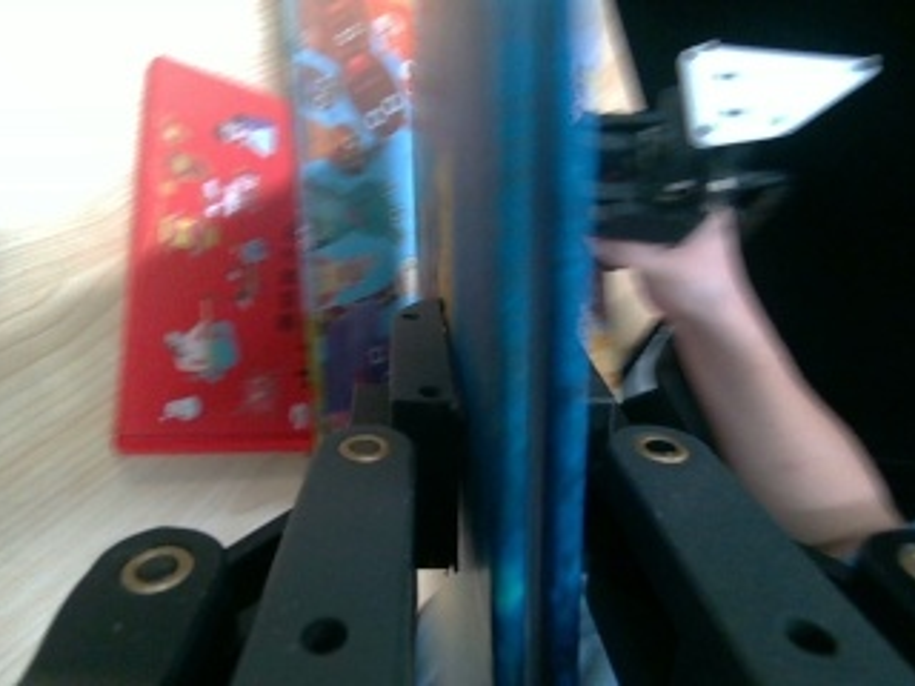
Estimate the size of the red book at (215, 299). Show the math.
True span: about 17.4 cm
Endpoints: (215, 78), (215, 450)
Span in pixels = 450 - 78 = 372 px
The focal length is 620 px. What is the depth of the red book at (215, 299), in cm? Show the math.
Depth = focal length * true span / span in pixels = 620 * 17.4 / 372 = 29.0 cm
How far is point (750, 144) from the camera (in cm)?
30.2
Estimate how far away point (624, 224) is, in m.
0.333
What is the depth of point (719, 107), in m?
0.302
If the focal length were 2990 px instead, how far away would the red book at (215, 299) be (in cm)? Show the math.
Depth = focal length * true span / span in pixels = 2990 * 17.4 / 372 = 139.9 cm
